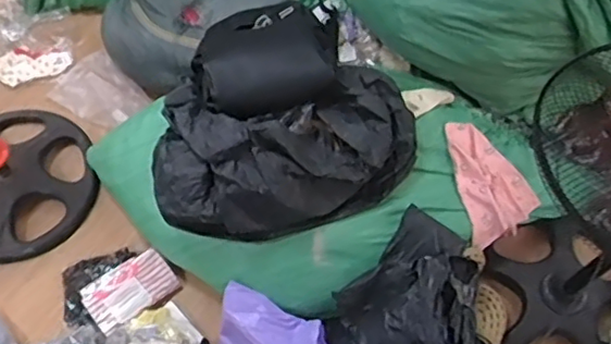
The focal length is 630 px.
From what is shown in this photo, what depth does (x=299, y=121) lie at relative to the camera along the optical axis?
56.64 inches

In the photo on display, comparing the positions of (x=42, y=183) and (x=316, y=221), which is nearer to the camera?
(x=316, y=221)

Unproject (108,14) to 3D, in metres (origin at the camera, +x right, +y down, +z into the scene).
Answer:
(-0.608, -0.484, 1.951)

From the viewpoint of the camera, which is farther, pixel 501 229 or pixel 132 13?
pixel 132 13

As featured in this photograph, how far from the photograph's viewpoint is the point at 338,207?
4.769 feet

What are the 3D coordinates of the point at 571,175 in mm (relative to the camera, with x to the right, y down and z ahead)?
(708, 10, 1687)

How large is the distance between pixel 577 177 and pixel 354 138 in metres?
0.669

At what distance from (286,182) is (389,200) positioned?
11.09 inches

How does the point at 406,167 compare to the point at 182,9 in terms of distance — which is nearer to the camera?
the point at 406,167

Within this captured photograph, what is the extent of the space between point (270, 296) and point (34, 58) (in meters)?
1.099

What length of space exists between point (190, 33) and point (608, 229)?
1234 mm

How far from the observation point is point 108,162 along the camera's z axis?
167.1 centimetres

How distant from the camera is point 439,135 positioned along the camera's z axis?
5.121 feet

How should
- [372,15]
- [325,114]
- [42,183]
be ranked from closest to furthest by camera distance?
[325,114] < [372,15] < [42,183]

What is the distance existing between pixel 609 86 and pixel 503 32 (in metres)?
0.366

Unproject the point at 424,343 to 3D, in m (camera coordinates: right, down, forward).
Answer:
(0.252, 0.363, 1.341)

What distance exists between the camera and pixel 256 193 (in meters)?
1.366

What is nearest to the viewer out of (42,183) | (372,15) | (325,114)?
(325,114)

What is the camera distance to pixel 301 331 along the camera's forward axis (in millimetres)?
1482

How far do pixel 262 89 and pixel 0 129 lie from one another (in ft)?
3.146

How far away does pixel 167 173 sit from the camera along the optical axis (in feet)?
4.642

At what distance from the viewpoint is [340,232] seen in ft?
4.841

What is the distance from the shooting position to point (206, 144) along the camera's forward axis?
4.454 feet
